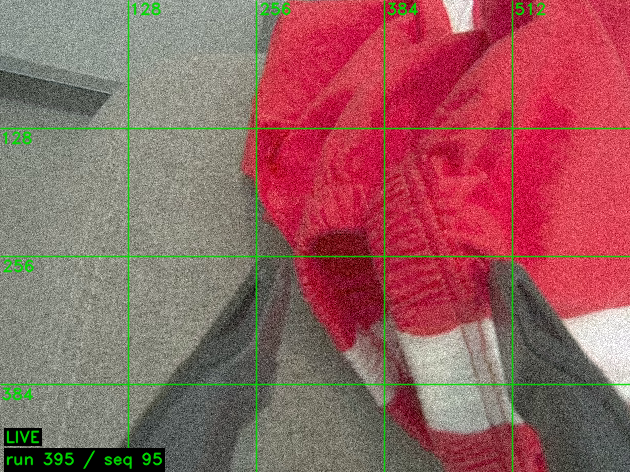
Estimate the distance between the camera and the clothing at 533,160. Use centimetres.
Approx. 12.6 cm
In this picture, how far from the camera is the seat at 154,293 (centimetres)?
Approx. 16.3 cm
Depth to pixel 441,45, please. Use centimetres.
Approx. 14.8 cm
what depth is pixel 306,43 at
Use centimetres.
Approx. 19.0 cm
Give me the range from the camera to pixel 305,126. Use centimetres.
Approx. 15.9 cm
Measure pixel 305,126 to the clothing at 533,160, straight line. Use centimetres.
Approx. 7.0 cm
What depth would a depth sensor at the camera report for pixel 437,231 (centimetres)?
Approx. 11.3 cm
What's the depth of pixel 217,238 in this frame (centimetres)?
Approx. 17.4 cm
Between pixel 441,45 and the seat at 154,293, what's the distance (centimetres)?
Approx. 11.8 cm
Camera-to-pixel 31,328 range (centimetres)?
Approx. 16.2 cm
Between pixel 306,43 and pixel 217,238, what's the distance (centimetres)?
Approx. 8.2 cm
